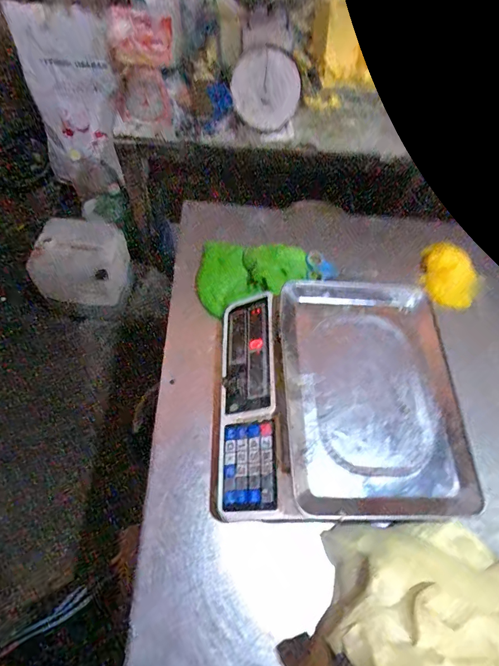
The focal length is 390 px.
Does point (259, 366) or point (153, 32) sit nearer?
point (259, 366)

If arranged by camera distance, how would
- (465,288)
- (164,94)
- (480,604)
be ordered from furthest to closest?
(164,94) > (465,288) > (480,604)

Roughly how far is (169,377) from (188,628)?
324mm

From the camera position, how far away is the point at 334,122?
113.1 centimetres

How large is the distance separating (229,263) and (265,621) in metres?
0.51

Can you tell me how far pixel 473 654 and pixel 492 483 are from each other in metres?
0.24

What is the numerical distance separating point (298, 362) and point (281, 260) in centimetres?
20.9

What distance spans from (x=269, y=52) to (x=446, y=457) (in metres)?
0.98

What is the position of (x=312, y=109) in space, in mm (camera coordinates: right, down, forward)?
(172, -608, 1070)

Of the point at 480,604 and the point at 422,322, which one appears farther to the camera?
the point at 422,322

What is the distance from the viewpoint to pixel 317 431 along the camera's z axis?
500 mm

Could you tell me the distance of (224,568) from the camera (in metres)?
0.50

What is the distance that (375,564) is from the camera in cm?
47.9

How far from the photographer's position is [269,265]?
0.66 metres

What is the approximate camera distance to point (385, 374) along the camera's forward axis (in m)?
0.55

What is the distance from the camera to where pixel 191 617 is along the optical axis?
1.570 ft

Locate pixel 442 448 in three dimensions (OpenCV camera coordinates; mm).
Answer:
(251, 150, 510)

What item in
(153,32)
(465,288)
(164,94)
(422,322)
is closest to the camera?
(422,322)

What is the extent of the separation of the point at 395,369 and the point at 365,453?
0.13m

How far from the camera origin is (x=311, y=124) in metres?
1.06

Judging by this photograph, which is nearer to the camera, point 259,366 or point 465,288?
point 259,366

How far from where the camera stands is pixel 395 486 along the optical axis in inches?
18.77

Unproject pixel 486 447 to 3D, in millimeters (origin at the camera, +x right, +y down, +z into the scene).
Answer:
(380, 184, 630)
